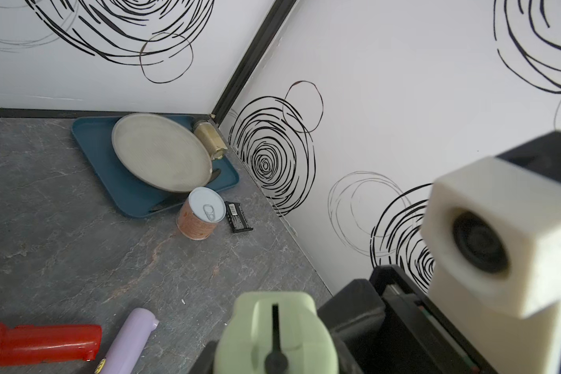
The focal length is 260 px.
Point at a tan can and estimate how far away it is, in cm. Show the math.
Pixel: (203, 211)
Endpoints: (183, 203), (217, 224)
Span in pixels = sqrt((217 - 183)^2 + (224 - 203)^2) = 40 px
Actual span ≈ 6.9 cm
Depth = focal length * actual span / span in pixels = 260 * 6.9 / 40 = 44.9 cm
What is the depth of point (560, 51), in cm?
41.0
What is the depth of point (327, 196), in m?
0.687
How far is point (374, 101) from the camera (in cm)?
57.5
